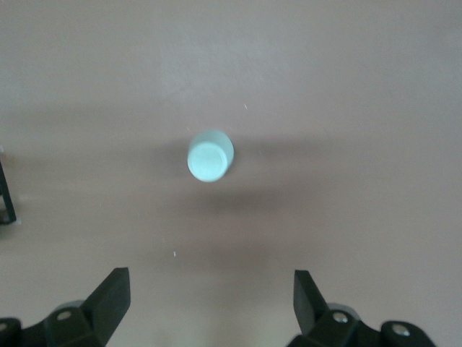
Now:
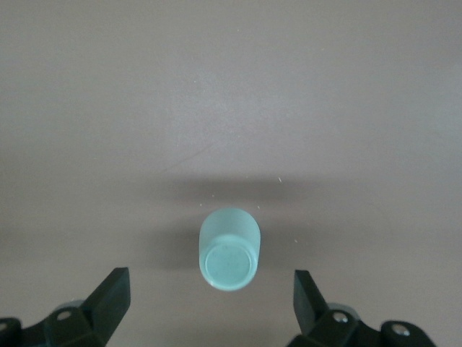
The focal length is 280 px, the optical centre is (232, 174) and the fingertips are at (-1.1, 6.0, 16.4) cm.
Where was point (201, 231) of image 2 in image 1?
[189, 147]
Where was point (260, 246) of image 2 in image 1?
[233, 157]
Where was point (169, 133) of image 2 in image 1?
[159, 74]
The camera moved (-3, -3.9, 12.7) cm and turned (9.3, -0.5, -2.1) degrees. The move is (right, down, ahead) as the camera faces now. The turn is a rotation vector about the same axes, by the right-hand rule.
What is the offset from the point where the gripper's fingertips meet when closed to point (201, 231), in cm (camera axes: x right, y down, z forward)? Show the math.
In image 1: (189, 147)
Lens distortion: small
Corrected for the turn = (189, 147) rotated by (-9.3, 0.5, 2.1) degrees = (192, 191)
Disparity in y = 191 - 231 = -40 px
Pixels from centre = 191 - 174 = 17 px
Depth = (focal length · move down - pixels from centre · move ahead) / disparity = (280 · (-3.9) - 17 · 12.7) / (-40) = (-1092 - 215.9) / (-40) = -1307.9 / (-40) = 32.7 cm
Right of the camera = (x - centre x) · depth / focal length = (201 - 232) · 32.7 / 280 = -3.6 cm
Down from the camera = (y - centre y) · depth / focal length = (231 - 174) · 32.7 / 280 = 6.7 cm
Offset = (right, down, depth) - fingertips = (-3.6, 6.7, 32.7) - (-1.1, 6.0, 16.4) = (-2.5, 0.7, 16.3) cm
Is that point where the fingertips would close? no
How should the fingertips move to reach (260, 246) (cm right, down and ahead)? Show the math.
In image 1: (233, 157)
Lens distortion: small
Corrected for the turn = (233, 157) rotated by (-9.3, 0.5, 2.1) degrees = (235, 203)
Disparity in y = 203 - 246 = -43 px
Pixels from centre = 203 - 174 = 29 px
Depth = (focal length · move down - pixels from centre · move ahead) / disparity = (280 · (-3.9) - 29 · 12.7) / (-43) = (-1092 - 368.3) / (-43) = -1460.3 / (-43) = 34.0 cm
Right of the camera = (x - centre x) · depth / focal length = (260 - 232) · 34.0 / 280 = 3.4 cm
Down from the camera = (y - centre y) · depth / focal length = (246 - 174) · 34.0 / 280 = 8.7 cm
Offset = (right, down, depth) - fingertips = (3.4, 8.7, 34.0) - (-1.1, 6.0, 16.4) = (4.5, 2.7, 17.6) cm
Is that point where the fingertips would close? no
